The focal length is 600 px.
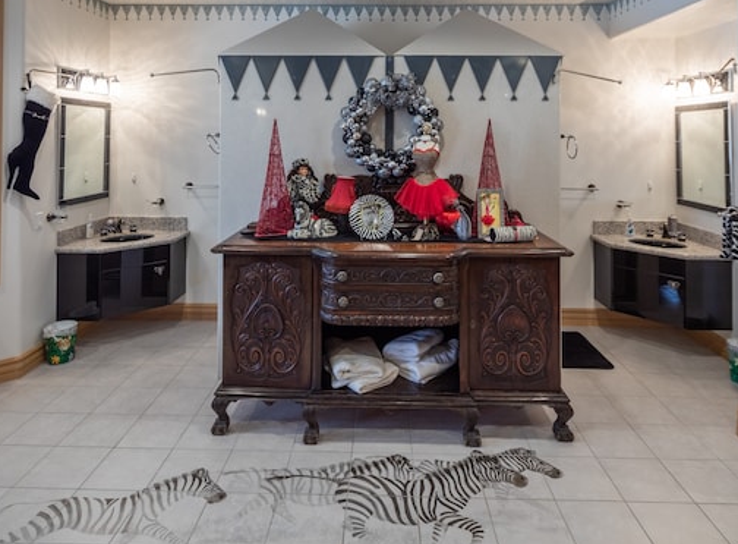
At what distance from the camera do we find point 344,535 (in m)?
2.38

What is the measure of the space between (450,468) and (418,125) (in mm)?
2036

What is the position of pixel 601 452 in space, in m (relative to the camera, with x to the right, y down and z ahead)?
(1.20, 0.93, 3.07)

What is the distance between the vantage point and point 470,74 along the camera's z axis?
151 inches

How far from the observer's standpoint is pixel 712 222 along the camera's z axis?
4651 mm

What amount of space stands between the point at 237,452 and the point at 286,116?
6.85ft

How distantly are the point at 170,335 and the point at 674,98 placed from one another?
4853 mm

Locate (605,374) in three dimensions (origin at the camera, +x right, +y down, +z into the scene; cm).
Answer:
(170, 74, 429)

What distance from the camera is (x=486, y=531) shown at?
2389 mm

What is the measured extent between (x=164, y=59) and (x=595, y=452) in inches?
188

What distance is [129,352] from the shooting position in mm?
4865

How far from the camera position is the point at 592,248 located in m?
5.45

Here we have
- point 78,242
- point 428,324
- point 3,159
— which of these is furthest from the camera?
point 78,242

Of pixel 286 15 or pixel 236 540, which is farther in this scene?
pixel 286 15

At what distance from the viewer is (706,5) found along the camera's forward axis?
3929 millimetres

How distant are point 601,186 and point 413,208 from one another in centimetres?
261

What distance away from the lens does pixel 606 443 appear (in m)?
3.17

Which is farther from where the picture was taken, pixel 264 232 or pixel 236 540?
pixel 264 232

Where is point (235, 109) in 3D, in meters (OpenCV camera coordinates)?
(-0.86, -1.05, 3.93)

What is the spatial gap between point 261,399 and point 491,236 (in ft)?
5.01

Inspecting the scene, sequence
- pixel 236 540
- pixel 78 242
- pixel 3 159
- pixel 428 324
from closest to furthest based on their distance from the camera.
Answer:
pixel 236 540
pixel 428 324
pixel 3 159
pixel 78 242

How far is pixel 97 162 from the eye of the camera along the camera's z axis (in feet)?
17.3

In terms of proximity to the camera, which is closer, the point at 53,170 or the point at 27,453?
the point at 27,453
